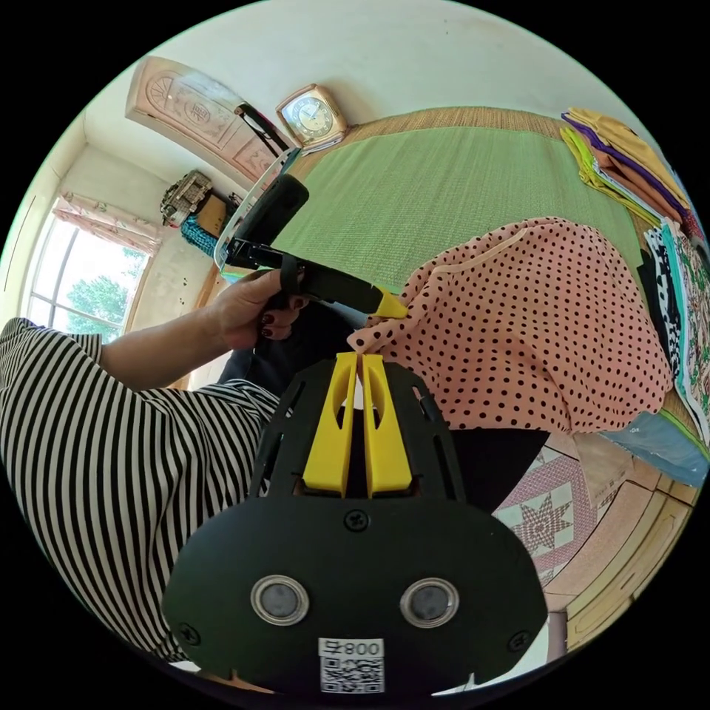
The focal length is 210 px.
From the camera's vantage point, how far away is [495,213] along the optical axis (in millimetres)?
248

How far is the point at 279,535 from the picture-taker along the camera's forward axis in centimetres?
3.9

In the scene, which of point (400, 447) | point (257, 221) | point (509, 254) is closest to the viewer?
point (400, 447)

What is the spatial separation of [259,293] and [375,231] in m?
0.31

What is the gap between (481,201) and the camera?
0.27m

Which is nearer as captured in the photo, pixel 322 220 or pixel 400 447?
pixel 400 447

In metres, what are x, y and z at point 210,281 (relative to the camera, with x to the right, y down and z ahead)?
(-1.856, -1.000, 2.130)

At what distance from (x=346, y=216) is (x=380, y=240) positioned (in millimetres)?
156

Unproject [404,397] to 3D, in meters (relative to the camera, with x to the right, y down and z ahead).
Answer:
(0.021, 0.016, 0.088)

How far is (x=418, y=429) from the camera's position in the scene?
0.07m

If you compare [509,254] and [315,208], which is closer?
[509,254]

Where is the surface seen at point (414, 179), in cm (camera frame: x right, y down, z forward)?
(13.3, -41.4, 35.6)

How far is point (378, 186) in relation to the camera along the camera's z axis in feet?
1.33

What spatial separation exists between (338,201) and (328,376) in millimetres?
570

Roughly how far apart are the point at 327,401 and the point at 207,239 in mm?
2492

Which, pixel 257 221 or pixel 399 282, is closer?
pixel 257 221

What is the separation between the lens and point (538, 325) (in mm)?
181

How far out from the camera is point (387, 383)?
9.6cm

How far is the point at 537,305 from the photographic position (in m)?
0.19

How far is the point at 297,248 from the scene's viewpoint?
48.6cm

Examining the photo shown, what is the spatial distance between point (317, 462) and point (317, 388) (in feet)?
0.12

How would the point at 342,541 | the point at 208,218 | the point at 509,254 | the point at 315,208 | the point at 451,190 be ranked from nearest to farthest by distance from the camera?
the point at 342,541 → the point at 509,254 → the point at 451,190 → the point at 315,208 → the point at 208,218

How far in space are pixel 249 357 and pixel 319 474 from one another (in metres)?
0.35
